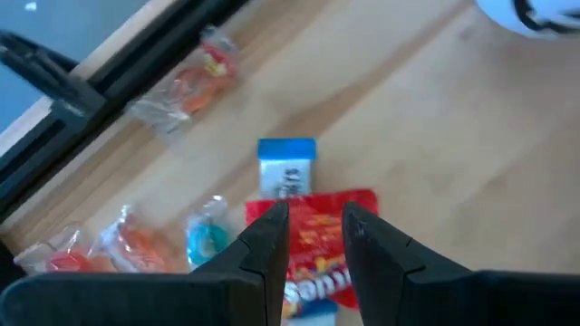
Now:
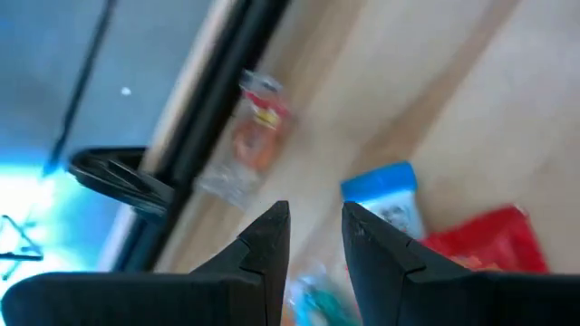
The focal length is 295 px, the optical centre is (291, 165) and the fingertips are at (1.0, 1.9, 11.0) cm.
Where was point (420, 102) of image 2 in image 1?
[335, 99]
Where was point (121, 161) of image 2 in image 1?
[52, 60]
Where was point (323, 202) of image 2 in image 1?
[241, 152]
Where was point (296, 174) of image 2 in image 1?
[224, 124]
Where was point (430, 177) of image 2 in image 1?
[326, 154]
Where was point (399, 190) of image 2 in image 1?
[301, 157]
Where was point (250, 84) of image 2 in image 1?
[211, 38]
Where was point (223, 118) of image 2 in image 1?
[172, 59]
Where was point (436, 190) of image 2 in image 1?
[327, 164]
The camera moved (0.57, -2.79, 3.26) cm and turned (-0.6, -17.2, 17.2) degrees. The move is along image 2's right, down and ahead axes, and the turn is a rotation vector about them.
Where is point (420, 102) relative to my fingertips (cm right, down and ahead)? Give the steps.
In image 1: (335, 99)
Lens distortion: small
With the camera's turn undone = (335, 99) rotated by (0.6, 17.2, -17.2) degrees = (407, 65)
Parallax in y = 65 - 102 = -37 px
Pixels from centre = 65 - 165 = -100 px
Depth = (focal length * move down - pixels from centre * move ahead) / parallax = (295 * (-2.79) - (-100) * 3.26) / (-37) = (-823.05 - (-326)) / (-37) = -497.05 / (-37) = 13.4 cm
Right of the camera = (x - centre x) * depth / focal length = (420 - 291) * 13.4 / 295 = 5.9 cm
Down from the camera = (y - centre y) * depth / focal length = (102 - 165) * 13.4 / 295 = -2.9 cm
Offset = (right, down, depth) - fingertips = (5.9, -2.9, 13.4) - (1.0, 1.9, 11.0) = (4.9, -4.8, 2.4) cm
Between the fingers? no
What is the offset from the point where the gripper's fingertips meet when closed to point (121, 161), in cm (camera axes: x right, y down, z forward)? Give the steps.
In image 1: (52, 60)
Lens distortion: small
With the camera's turn undone = (52, 60) rotated by (0.6, 17.2, -17.2) degrees = (156, 126)
Parallax in x = 156 - 121 = 35 px
Pixels from centre = 156 - 291 = -135 px
Depth = (focal length * move right - pixels from centre * move ahead) / parallax = (295 * 0.57 - (-135) * 3.26) / 35 = (168.15 - (-440.1)) / 35 = 608.25 / 35 = 17.4 cm
Right of the camera = (x - centre x) * depth / focal length = (121 - 291) * 17.4 / 295 = -10.0 cm
Down from the camera = (y - centre y) * depth / focal length = (161 - 165) * 17.4 / 295 = -0.2 cm
Offset = (right, down, depth) - fingertips = (-10.0, -0.2, 17.4) - (1.0, 1.9, 11.0) = (-11.0, -2.1, 6.4) cm
Between the fingers? no
